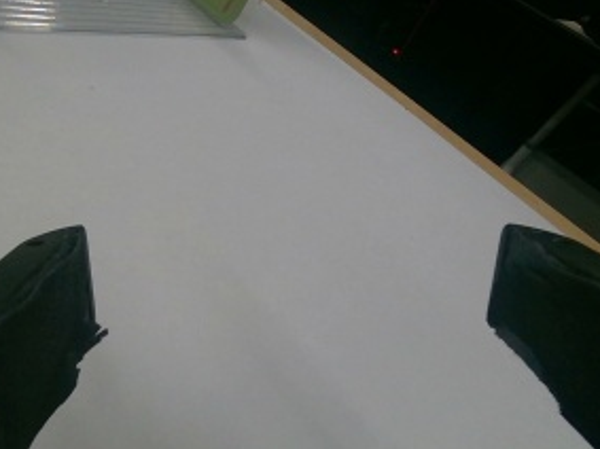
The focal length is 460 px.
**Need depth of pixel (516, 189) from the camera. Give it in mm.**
496 millimeters.

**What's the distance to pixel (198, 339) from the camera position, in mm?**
182 millimeters.

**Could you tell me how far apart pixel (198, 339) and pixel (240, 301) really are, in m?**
0.030 meters.

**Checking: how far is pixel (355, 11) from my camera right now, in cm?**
148.6 centimeters.

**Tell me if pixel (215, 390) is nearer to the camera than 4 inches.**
No.

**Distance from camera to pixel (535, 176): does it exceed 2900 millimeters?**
No.

